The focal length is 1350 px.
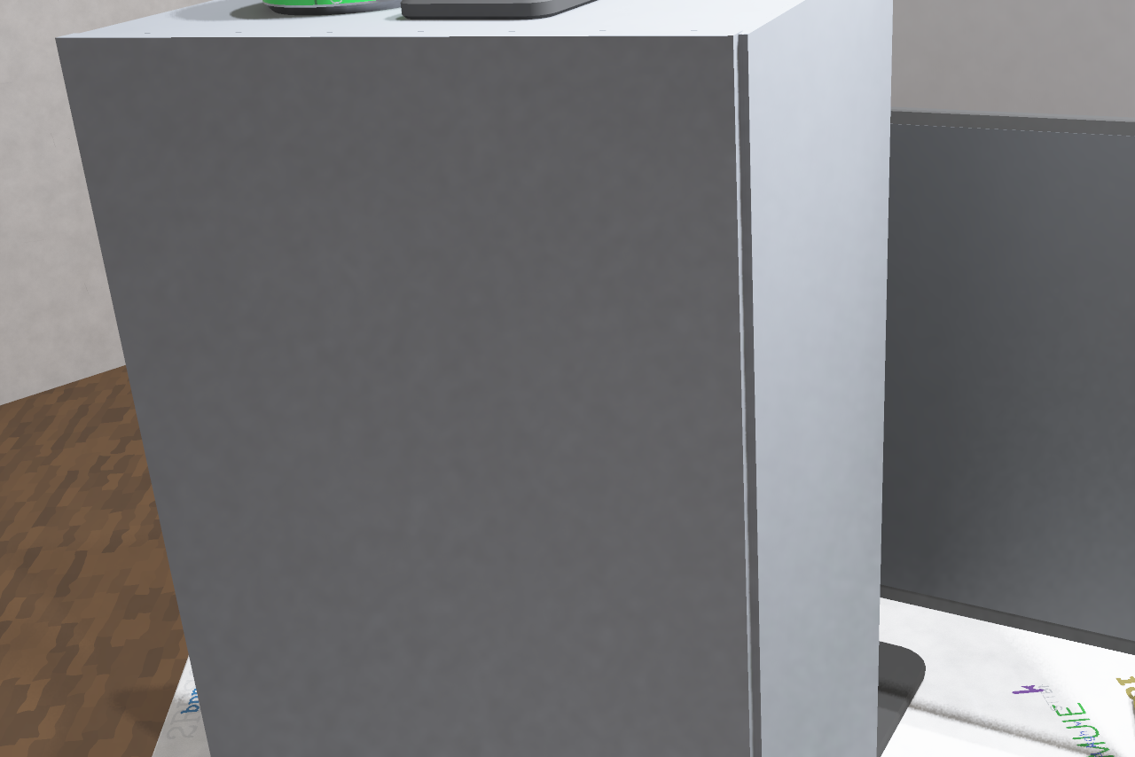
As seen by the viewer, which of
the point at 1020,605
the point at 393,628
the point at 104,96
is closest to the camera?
the point at 104,96

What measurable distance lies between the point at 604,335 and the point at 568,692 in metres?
0.178

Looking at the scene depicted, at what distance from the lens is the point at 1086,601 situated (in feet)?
2.928

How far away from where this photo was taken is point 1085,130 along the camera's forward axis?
782mm

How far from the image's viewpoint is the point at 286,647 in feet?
2.207

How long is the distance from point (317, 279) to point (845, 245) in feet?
0.809

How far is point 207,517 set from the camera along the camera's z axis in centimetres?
65.9

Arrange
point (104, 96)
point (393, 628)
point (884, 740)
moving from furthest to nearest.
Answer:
1. point (884, 740)
2. point (393, 628)
3. point (104, 96)

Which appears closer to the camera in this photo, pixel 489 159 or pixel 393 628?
pixel 489 159

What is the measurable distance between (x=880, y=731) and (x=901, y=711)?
32 millimetres

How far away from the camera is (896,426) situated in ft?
3.005

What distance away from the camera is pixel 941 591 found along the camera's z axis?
946 millimetres

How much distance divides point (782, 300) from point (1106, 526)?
1.425 feet

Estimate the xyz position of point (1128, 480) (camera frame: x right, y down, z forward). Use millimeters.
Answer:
(352, 64, 847)

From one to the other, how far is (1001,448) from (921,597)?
0.449 ft

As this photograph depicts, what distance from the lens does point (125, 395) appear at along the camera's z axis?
3425 millimetres

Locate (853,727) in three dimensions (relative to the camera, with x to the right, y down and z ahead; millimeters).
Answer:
(165, 202, 781)

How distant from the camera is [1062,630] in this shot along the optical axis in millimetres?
910

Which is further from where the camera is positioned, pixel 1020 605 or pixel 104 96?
pixel 1020 605

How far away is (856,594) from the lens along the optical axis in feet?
2.453

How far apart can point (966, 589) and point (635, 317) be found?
20.24 inches

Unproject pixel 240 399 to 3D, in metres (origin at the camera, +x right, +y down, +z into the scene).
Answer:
(-0.150, 0.010, 0.620)

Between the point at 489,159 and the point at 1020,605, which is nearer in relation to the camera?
the point at 489,159
